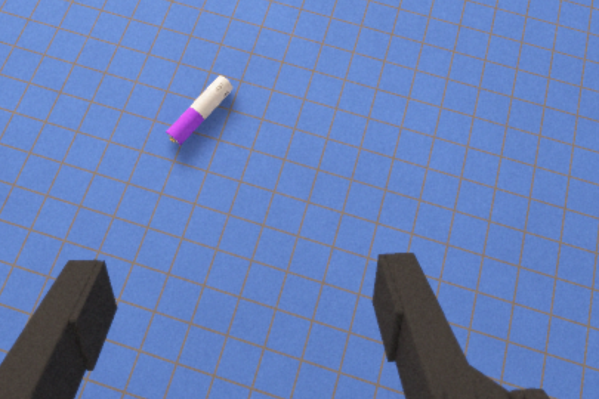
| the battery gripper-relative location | Left 0.030 meters, up 0.007 meters, forward 0.123 meters. |
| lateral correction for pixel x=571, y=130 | Right. |
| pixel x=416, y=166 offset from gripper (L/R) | Right 0.088 meters. |
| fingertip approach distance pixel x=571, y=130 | 0.122 meters. |
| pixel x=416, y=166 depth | 0.246 meters. |
